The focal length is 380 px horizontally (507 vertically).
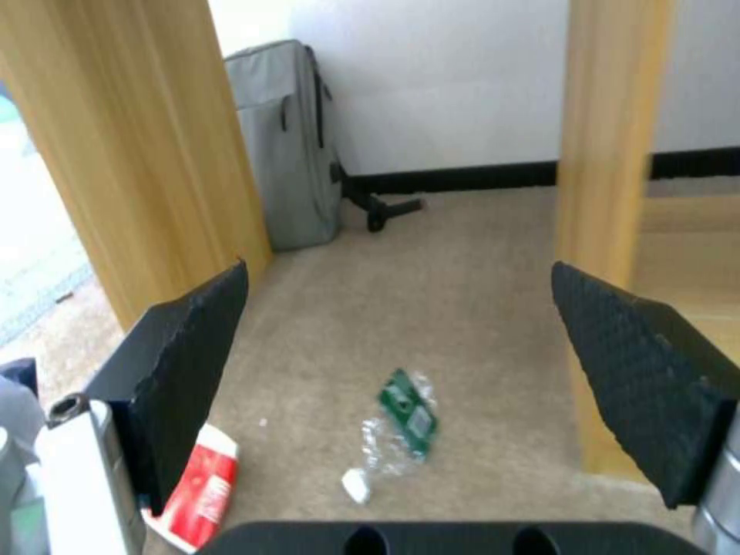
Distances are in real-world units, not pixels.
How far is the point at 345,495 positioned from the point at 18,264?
1444 mm

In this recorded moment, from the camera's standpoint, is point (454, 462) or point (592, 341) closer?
point (592, 341)

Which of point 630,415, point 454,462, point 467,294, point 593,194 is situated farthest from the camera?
point 467,294

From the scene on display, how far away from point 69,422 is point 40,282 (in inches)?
56.36

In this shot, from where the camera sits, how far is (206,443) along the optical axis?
0.517 metres

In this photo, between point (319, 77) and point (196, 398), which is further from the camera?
point (319, 77)

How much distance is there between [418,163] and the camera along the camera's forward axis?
1022mm

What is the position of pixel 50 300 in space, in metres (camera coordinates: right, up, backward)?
(-0.898, -0.050, -1.038)

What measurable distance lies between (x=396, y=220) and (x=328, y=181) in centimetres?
18.9

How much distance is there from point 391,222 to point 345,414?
486 millimetres

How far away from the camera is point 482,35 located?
2.818ft

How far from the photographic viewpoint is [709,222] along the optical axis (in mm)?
570

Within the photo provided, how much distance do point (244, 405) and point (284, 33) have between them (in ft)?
2.437

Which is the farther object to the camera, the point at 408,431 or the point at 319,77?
the point at 319,77

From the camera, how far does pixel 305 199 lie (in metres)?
0.914

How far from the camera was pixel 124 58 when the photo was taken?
0.584m

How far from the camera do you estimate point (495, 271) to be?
74.2cm

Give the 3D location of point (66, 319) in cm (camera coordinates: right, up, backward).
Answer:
(-77.6, -8.2, -94.5)

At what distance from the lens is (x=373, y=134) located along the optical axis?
3.379ft

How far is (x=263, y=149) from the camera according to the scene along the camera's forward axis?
2.985 ft

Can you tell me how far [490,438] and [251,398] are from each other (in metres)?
0.385

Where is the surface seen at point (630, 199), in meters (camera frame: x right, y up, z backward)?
(0.214, 0.048, -0.308)

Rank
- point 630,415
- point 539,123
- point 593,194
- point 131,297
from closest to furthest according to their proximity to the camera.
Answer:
1. point 630,415
2. point 593,194
3. point 131,297
4. point 539,123
